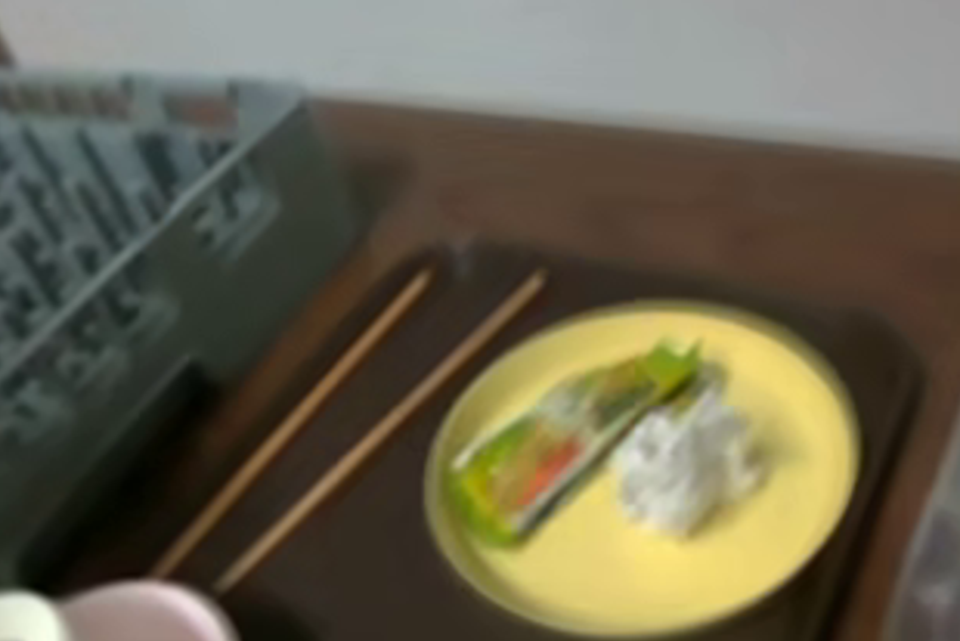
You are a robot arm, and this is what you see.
The plate at (602, 580) measures 7.2 inches across.
